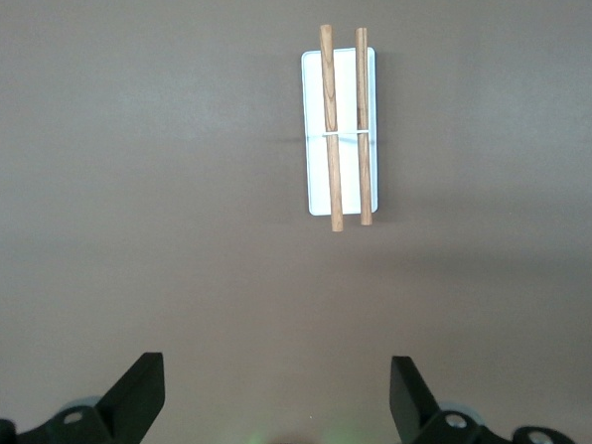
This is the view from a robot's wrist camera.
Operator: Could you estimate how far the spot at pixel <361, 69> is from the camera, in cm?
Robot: 47.0 cm, roughly.
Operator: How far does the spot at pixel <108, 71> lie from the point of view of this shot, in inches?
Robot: I'd estimate 23.4 in.
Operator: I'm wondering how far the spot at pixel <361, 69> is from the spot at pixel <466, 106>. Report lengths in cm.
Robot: 19.9 cm or so.
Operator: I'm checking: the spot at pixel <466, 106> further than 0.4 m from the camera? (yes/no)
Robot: Yes.
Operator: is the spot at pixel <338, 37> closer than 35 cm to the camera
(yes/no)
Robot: No.
